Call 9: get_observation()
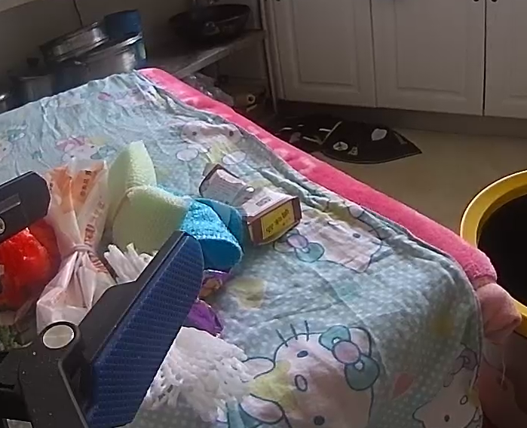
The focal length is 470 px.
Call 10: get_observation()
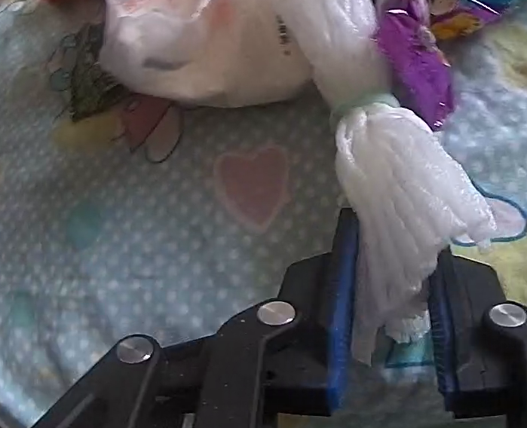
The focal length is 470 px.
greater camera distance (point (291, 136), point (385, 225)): Point (291, 136).
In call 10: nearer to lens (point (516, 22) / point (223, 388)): Point (223, 388).
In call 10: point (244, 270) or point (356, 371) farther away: Point (244, 270).
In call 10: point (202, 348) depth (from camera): 3.4 inches.
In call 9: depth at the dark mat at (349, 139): 66.3 inches.
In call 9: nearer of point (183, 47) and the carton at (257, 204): The carton at (257, 204).
